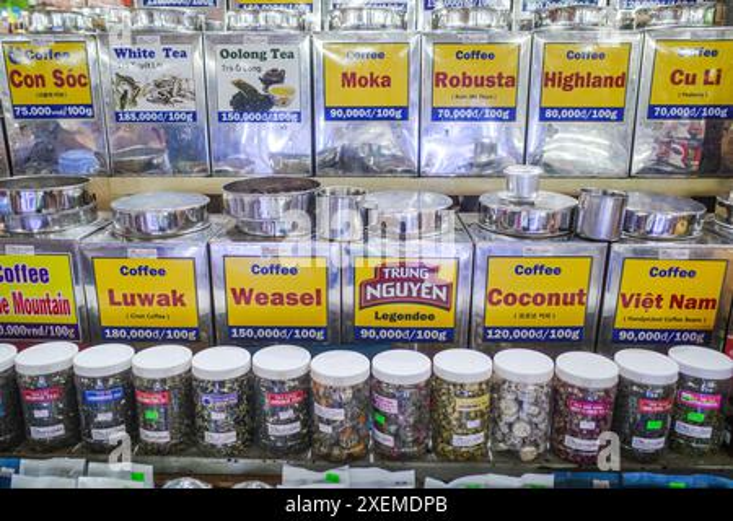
What's your best estimate of how long the jar with screw lid @ (644, 402) is? Use centimeters. Roughly is fine. Write numbers in words.
eighteen centimetres

Would you mind estimating how wide the jar with screw lid @ (644, 402) is? Use centimeters. Roughly is fine. Write numbers in words.
nine centimetres

Measure the width of the jar with green contents @ (461, 404) from the image. Use centimeters. Roughly is fine. Write numbers in words.
nine centimetres

